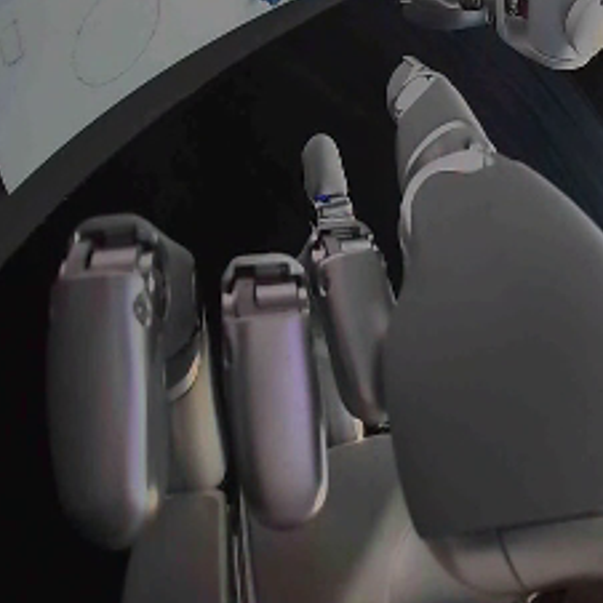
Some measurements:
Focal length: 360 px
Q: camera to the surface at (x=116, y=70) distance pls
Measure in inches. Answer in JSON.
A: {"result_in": 8}
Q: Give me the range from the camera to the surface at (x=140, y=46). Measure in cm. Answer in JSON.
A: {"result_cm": 22}
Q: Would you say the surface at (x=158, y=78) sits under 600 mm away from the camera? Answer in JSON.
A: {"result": true}
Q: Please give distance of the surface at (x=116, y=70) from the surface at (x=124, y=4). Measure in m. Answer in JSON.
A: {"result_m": 0.04}
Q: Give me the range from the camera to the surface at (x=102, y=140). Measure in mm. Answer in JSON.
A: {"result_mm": 271}
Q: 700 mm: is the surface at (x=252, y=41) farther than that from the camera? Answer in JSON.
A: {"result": false}
